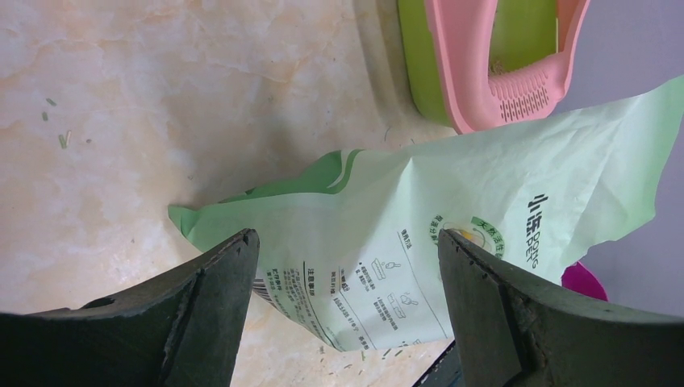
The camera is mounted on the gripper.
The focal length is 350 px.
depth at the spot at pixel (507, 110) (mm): 411
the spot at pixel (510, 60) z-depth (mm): 545
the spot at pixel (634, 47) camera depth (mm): 596
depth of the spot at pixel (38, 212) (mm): 227
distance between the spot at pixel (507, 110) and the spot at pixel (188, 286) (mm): 416
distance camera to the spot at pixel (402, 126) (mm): 437
